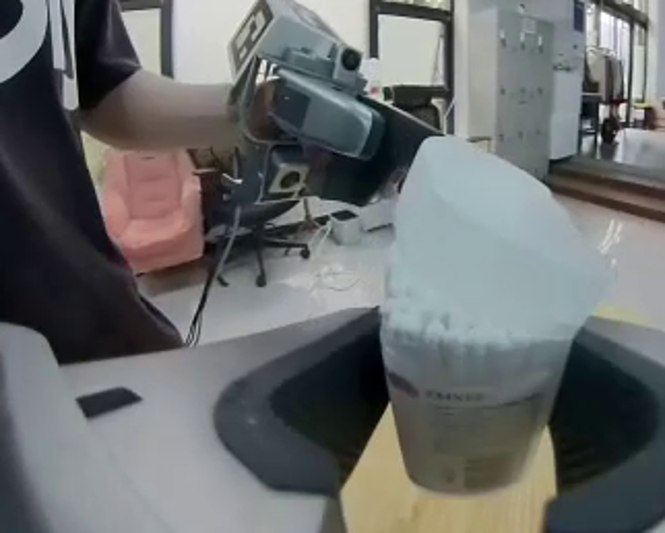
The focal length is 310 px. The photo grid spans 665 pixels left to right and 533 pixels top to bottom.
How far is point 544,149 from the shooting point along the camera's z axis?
2.636 metres

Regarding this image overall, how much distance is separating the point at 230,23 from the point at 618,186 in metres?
3.859

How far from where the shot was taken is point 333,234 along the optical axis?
2442mm

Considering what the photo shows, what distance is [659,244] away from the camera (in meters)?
1.414

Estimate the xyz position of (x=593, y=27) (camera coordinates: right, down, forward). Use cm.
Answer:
(374.7, -350.2, 257.5)

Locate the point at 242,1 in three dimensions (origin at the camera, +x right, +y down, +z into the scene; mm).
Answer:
(-933, -2002, 2072)

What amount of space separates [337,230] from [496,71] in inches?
77.23

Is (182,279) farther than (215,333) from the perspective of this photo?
Yes

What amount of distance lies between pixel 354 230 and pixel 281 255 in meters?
0.546

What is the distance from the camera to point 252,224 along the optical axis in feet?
6.798

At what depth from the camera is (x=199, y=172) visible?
1.920 m

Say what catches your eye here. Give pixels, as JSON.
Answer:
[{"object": "cotton swab container", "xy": [461, 387]}]

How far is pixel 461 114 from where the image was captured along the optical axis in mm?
2784

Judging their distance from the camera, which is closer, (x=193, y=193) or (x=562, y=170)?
(x=193, y=193)

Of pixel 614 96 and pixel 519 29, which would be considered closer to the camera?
pixel 519 29

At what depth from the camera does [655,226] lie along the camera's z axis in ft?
5.194

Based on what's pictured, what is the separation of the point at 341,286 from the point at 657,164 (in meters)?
3.523

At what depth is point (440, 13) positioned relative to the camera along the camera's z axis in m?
2.349
